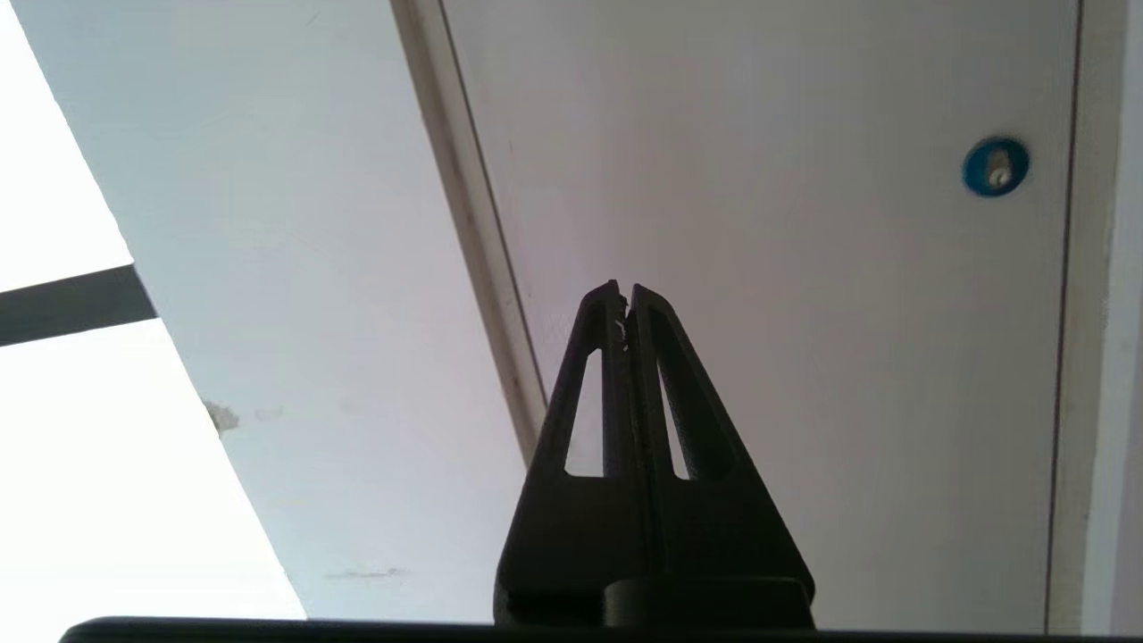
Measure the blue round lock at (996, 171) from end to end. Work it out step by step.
True size ≈ 5.0 cm
Edge pixels: (996, 137), (996, 196)
Size in the image = 196 − 137 = 59 px
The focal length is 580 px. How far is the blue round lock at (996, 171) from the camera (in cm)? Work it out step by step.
Depth = focal length × true size ÷ size in the image = 580 × 5.0 ÷ 59 = 49.2 cm
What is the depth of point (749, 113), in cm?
52.7
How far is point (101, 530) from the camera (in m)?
0.98
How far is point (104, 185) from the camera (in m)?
0.65
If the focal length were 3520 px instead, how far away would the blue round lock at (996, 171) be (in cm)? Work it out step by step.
Depth = focal length × true size ÷ size in the image = 3520 × 5.0 ÷ 59 = 298.3 cm
